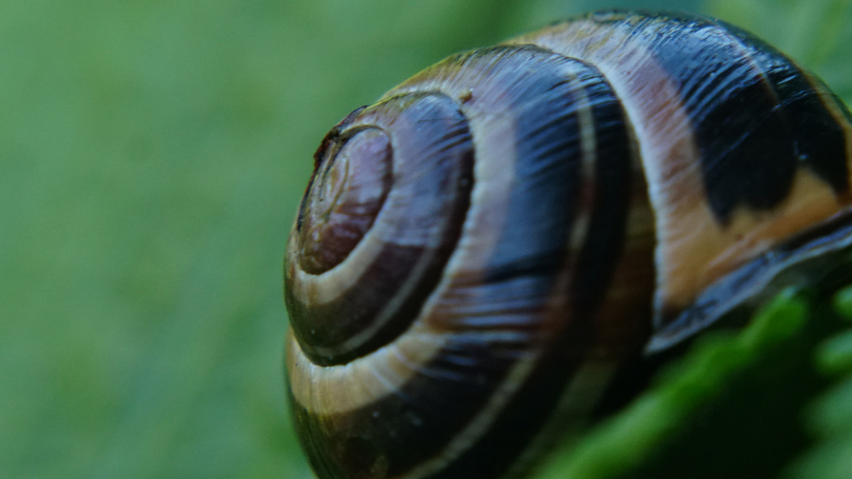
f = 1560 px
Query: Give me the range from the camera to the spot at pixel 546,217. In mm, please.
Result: Its depth is about 50 mm.
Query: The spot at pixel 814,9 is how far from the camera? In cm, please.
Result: It's 6.4 cm away.
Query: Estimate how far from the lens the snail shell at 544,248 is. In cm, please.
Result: Approximately 4.9 cm.
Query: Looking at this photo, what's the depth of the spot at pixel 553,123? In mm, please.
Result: Around 51 mm.
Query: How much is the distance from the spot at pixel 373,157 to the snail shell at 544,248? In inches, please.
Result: Best guess: 0.3 in.
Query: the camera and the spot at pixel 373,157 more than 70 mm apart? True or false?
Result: false
